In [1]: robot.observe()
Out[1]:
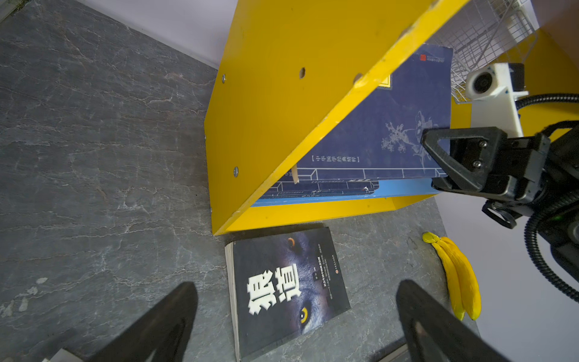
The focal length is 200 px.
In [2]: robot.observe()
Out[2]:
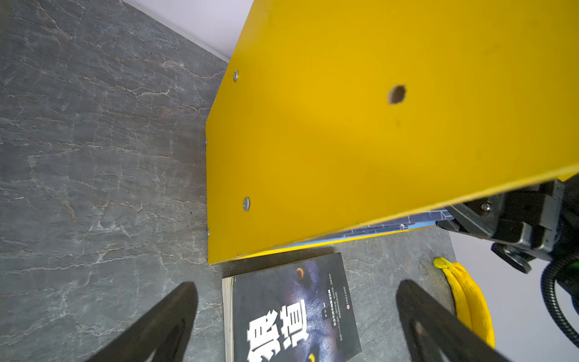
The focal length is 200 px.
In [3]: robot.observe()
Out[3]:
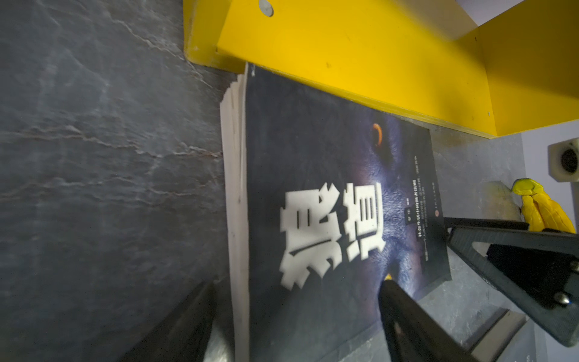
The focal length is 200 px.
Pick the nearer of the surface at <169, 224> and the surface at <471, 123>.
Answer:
The surface at <169, 224> sits closer.
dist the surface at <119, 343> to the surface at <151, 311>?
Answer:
Around 1.3 cm.
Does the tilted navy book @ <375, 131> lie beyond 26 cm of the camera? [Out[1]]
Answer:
No.
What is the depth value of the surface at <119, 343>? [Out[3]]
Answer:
About 8.0 cm.
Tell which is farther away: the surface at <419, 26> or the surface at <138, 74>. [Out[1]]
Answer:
I'd go with the surface at <138, 74>.
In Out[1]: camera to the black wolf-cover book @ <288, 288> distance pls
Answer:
Estimated at 32.7 cm.
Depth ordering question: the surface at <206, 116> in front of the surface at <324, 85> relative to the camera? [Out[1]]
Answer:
No.
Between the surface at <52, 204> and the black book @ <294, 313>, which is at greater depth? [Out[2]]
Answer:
The black book @ <294, 313>.
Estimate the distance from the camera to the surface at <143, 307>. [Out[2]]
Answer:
Estimated at 21.4 cm.
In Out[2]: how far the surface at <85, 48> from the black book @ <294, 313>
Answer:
About 43.4 cm.
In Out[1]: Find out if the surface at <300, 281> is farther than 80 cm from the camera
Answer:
No.
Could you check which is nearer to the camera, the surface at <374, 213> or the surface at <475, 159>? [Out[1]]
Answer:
The surface at <475, 159> is the nearer one.
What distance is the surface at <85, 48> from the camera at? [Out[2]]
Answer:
26.6 cm or so.
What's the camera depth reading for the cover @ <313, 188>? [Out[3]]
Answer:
Its depth is about 11.0 cm.
